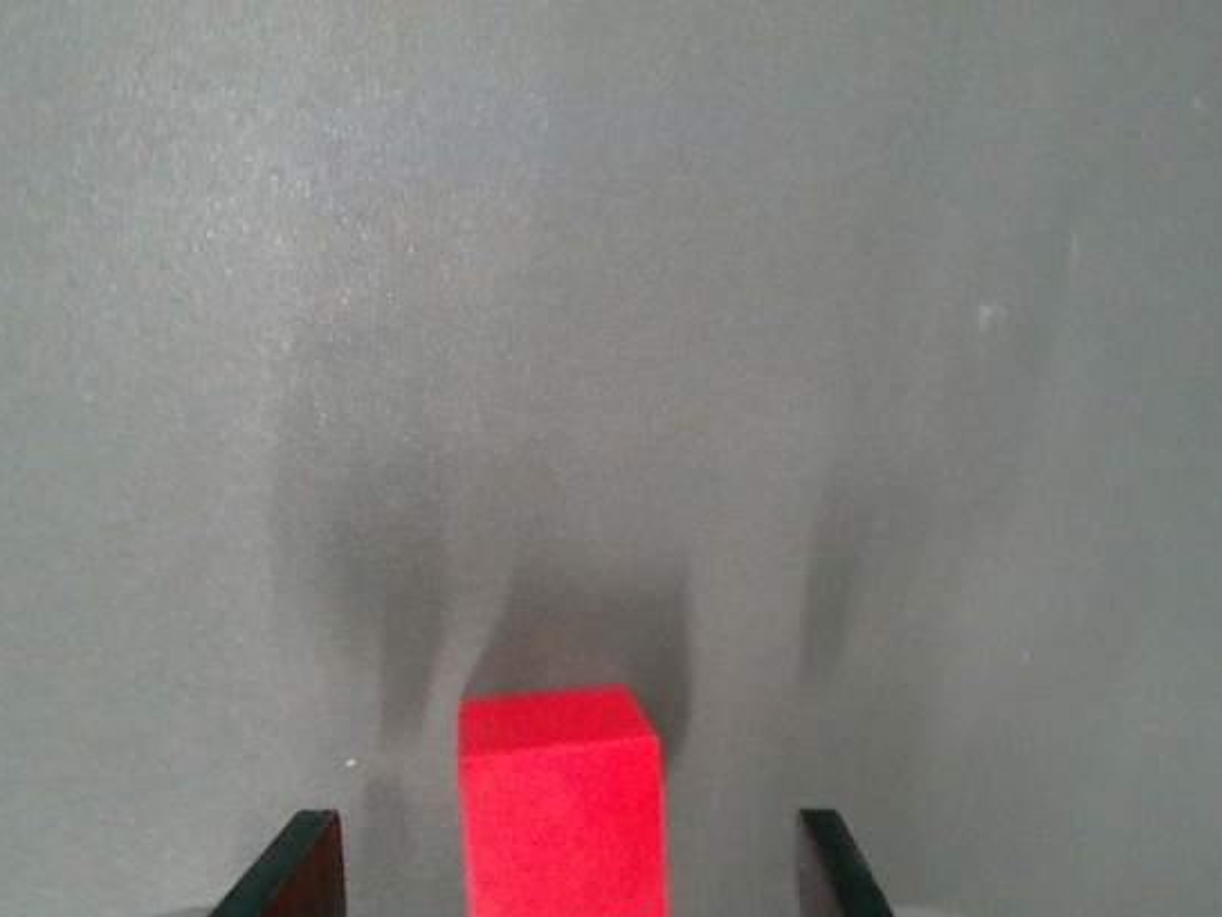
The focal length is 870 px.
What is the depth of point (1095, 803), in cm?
19.9
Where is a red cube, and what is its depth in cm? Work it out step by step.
Position in the image: (560, 765)
Endpoints: (463, 824), (660, 808)
Size in pixels = √((660 - 463)² + (824 - 808)²) = 198 px
Physical size ≈ 3.3 cm
Depth = focal length · physical size / size in pixels = 870 · 3.3 / 198 = 14.5 cm
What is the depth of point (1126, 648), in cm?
19.6
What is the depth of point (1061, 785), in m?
0.197
